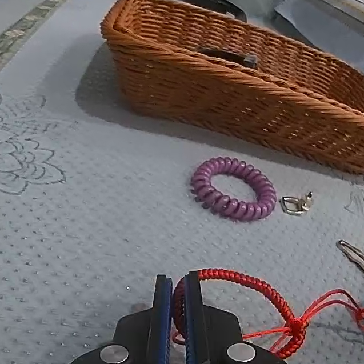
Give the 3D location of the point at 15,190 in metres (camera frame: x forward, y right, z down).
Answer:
(0.171, -0.088, 0.004)

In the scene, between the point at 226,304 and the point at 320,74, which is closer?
the point at 226,304

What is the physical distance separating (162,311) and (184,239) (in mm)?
81

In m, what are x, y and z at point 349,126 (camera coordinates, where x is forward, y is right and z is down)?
(0.246, 0.128, -0.043)

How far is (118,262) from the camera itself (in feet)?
0.512

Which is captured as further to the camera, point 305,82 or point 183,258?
point 305,82

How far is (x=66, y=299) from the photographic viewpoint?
0.133 meters

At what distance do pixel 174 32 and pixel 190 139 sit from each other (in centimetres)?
16.8

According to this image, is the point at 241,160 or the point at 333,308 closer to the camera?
the point at 333,308

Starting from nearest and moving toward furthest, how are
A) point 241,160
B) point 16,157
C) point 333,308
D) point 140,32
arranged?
1. point 333,308
2. point 16,157
3. point 241,160
4. point 140,32

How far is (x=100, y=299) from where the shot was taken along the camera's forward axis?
138 mm

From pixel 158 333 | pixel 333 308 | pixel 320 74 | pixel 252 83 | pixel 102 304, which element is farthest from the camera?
pixel 320 74

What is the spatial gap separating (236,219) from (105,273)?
8.6 cm

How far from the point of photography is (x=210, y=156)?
0.798ft

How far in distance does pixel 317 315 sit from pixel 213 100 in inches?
6.19

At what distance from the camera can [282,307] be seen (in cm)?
12.1

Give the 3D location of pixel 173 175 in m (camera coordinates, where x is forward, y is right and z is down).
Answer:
(0.217, -0.005, -0.004)

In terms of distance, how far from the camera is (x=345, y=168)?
297 mm

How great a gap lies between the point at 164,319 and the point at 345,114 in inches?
8.04

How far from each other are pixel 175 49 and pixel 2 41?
232mm

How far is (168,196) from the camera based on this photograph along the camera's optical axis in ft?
0.658

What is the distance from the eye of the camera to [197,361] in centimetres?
7.6

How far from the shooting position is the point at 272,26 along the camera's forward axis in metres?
1.044
